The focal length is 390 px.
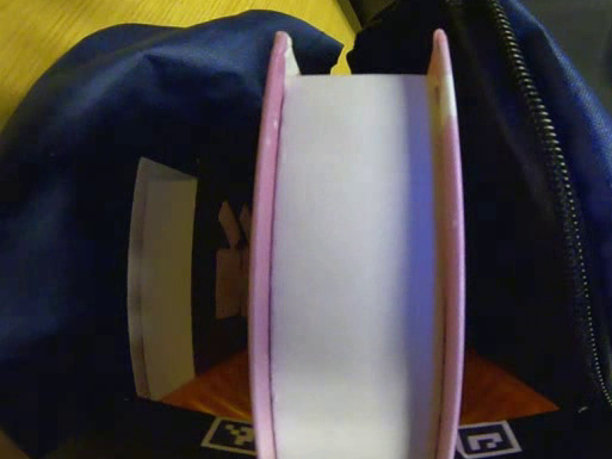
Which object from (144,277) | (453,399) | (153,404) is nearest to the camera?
(453,399)

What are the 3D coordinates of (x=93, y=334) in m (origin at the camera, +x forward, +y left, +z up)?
(0.116, 0.075, -0.045)

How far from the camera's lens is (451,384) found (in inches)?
2.51

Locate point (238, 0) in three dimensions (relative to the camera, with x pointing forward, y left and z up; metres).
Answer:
(0.197, 0.049, 0.158)

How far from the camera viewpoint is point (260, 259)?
0.07 metres

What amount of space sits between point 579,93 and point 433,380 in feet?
0.26

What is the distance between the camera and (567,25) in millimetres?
240

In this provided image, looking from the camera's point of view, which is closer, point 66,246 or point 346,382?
point 346,382

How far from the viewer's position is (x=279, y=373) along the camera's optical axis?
0.235ft

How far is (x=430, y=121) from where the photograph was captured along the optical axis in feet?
0.23

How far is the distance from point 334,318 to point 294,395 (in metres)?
0.02

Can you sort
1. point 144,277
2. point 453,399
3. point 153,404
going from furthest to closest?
point 144,277 → point 153,404 → point 453,399

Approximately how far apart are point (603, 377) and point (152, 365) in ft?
0.45

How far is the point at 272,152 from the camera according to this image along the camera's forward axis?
0.07m

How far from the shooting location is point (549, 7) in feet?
0.74

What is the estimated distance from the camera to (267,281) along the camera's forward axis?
0.240ft

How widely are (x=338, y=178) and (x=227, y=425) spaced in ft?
0.24

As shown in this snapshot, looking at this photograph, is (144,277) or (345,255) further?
(144,277)

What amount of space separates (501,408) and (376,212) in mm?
68

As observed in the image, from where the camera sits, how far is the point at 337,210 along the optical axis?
0.238 feet

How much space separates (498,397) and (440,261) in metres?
0.05

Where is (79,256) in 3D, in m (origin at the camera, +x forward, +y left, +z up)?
(0.113, 0.077, -0.014)

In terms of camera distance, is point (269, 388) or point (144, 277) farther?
point (144, 277)
